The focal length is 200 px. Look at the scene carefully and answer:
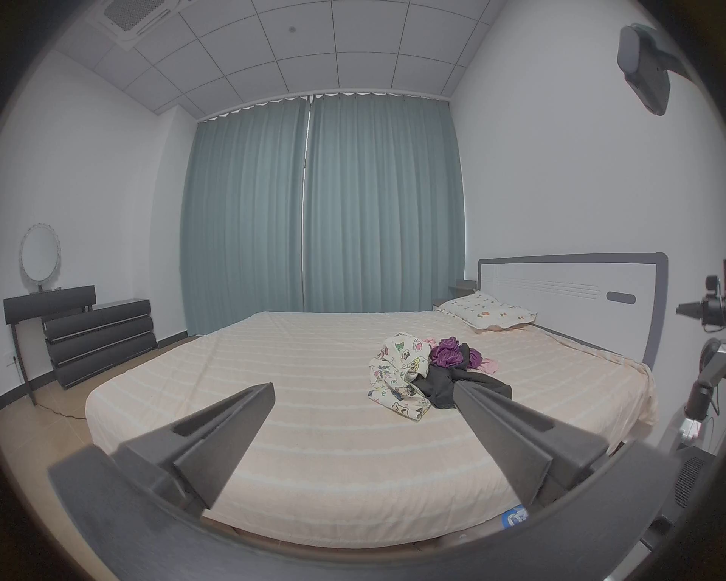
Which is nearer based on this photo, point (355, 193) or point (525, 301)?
point (525, 301)

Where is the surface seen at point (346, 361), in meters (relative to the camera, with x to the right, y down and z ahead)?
(-0.062, 0.281, 0.741)

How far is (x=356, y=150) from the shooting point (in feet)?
5.863

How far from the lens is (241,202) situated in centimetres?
181.0

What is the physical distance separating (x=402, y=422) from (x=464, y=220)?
207.4 centimetres

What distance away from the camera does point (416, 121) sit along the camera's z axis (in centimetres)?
175.4

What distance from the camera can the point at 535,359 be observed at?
2.016 ft

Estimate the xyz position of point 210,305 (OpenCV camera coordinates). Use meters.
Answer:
(-1.770, 0.183, 1.931)

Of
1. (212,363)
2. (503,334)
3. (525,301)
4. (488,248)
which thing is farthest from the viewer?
(488,248)

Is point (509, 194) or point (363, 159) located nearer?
point (509, 194)

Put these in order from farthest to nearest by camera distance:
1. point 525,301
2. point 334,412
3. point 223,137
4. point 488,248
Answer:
point 223,137, point 488,248, point 525,301, point 334,412

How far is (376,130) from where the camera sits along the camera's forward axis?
1.765m

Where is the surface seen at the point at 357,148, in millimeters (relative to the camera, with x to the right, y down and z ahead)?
(-47, -1490, 1784)

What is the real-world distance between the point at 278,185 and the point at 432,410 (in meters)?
2.223

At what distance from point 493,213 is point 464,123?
1154 millimetres

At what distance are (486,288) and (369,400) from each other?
147.1 centimetres

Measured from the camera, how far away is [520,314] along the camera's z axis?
1.008 metres

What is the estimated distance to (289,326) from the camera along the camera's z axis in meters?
1.220

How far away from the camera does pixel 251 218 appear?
72.29 inches

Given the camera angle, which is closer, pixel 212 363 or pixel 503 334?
pixel 212 363

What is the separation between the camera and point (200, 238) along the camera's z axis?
1.834m

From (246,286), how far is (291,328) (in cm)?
113.4

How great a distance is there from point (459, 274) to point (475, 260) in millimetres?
288
